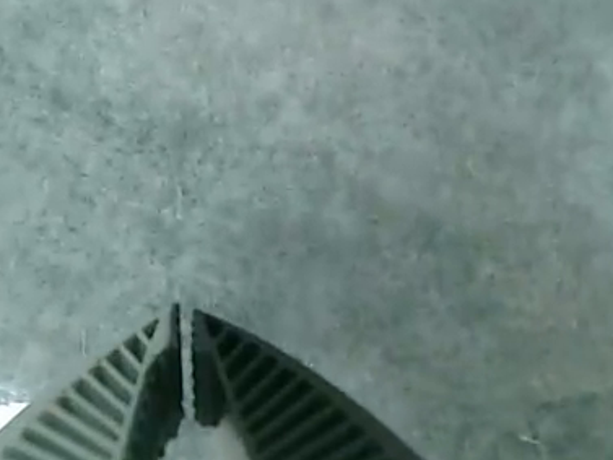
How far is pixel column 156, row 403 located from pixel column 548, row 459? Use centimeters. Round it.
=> 11
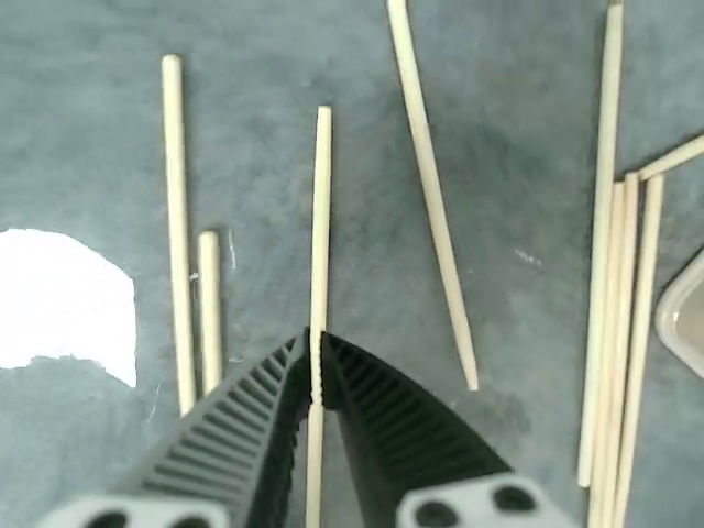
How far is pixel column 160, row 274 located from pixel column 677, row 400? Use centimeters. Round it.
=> 22
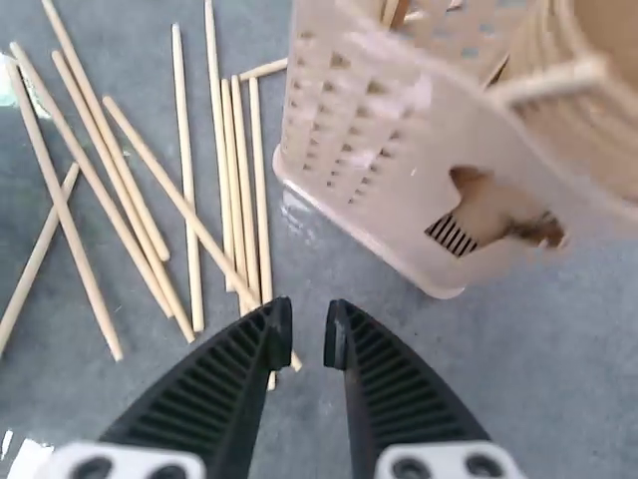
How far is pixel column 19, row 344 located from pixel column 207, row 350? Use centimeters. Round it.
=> 19
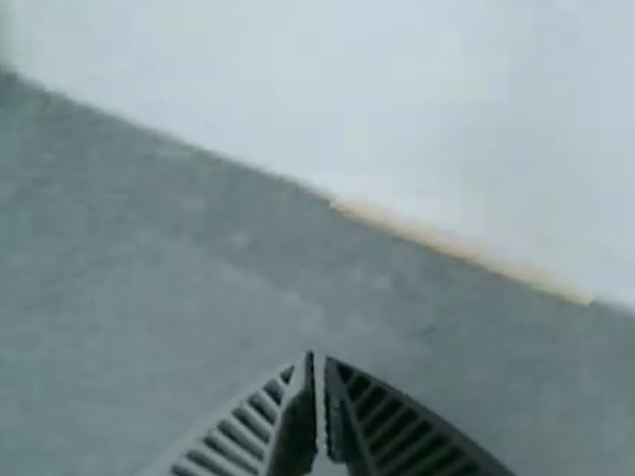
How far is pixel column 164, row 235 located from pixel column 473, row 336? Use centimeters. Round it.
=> 20
